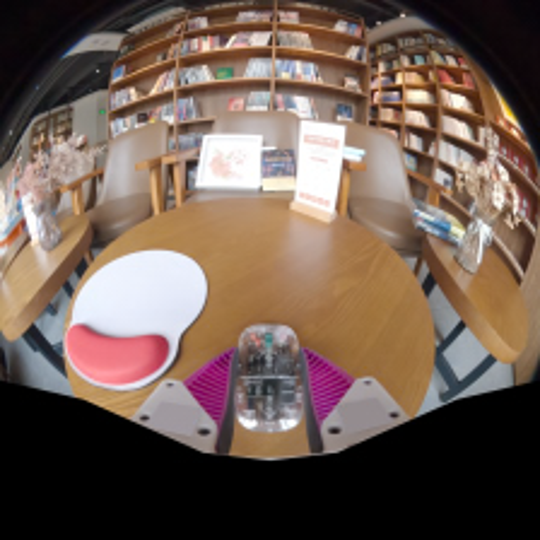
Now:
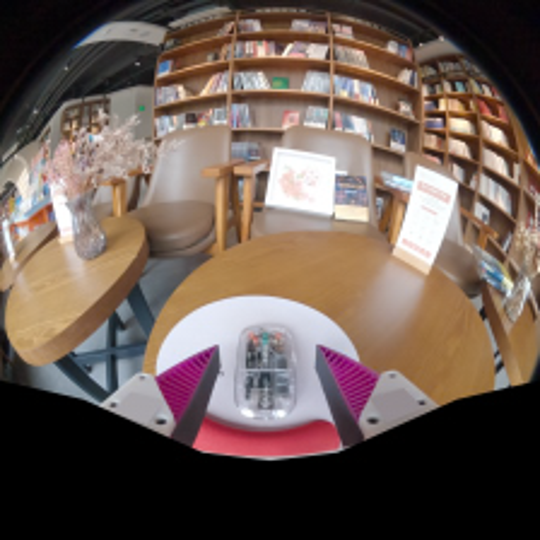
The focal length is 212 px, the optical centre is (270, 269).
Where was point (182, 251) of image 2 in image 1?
hidden
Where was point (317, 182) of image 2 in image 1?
[244, 159]
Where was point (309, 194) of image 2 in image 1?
[237, 171]
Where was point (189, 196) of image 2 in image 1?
[134, 190]
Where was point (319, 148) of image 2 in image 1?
[248, 128]
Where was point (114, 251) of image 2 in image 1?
[66, 240]
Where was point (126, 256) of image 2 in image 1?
[73, 242]
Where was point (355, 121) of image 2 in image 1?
[297, 101]
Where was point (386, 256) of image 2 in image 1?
[283, 211]
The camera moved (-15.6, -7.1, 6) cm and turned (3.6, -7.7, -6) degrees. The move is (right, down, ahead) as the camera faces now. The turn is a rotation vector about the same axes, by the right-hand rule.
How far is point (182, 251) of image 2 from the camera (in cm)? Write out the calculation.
Same point in image 1: hidden, so can't triangulate
Estimated depth ≈ 72.7 cm
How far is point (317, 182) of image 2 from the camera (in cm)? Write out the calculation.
Same point in image 1: (244, 159)
Lens distortion: too large to triangulate
Estimated depth ≈ 86.6 cm
